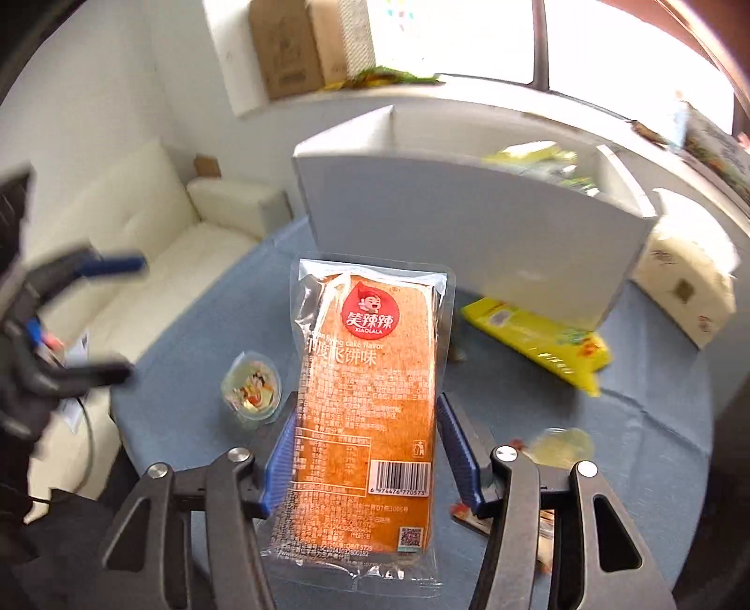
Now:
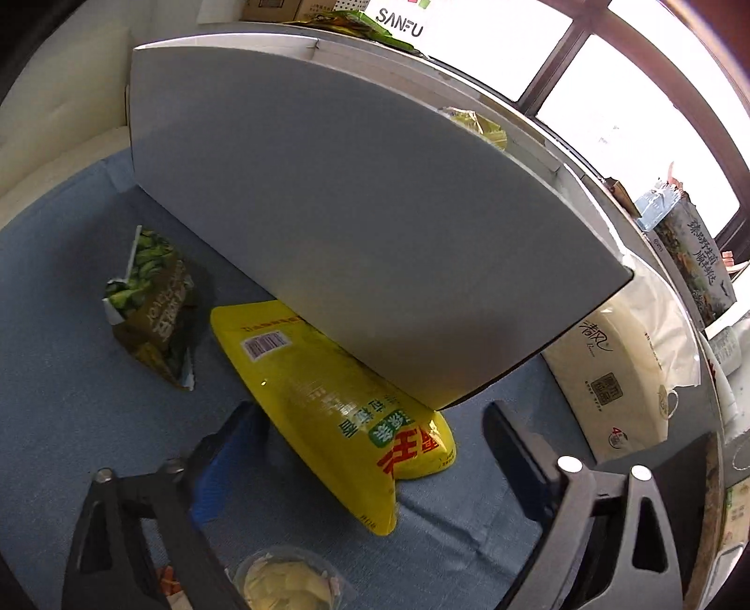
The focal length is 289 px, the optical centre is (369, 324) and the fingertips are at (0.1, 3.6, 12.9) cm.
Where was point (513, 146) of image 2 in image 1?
[561, 147]
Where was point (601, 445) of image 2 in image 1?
[697, 334]
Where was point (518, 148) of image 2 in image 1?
[564, 147]
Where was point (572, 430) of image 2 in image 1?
[675, 331]
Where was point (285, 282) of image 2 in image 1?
[485, 285]
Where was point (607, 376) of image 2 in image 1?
[680, 281]
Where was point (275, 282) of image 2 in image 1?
[485, 285]
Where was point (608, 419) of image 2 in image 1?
[693, 312]
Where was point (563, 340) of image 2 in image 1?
[642, 269]
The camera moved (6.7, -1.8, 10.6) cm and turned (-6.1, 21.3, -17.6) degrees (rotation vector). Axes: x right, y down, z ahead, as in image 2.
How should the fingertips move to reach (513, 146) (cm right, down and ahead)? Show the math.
Match in image 1: (561, 147)
Lens distortion: too large to triangulate
Depth by eye ≈ 19.6 cm
Right of the camera ≈ 12.7 cm
Down from the camera ≈ -15.8 cm
Offset = (right, down, depth) − fingertips = (12.7, -15.8, 19.6) − (0.1, 3.6, 12.9) = (12.6, -19.4, 6.7) cm
Would the fingertips close on that exact spot? no
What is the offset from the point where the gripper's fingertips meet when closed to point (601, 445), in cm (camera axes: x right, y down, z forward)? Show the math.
Match in image 1: (697, 334)
Lens distortion: too large to triangulate
Depth by eye ≈ 16.9 cm
Right of the camera ≈ 19.6 cm
Down from the camera ≈ 10.2 cm
Offset = (right, down, depth) − fingertips = (19.6, 10.2, 16.9) − (0.1, 3.6, 12.9) = (19.5, 6.6, 4.0) cm
Would the fingertips close on that exact spot? no
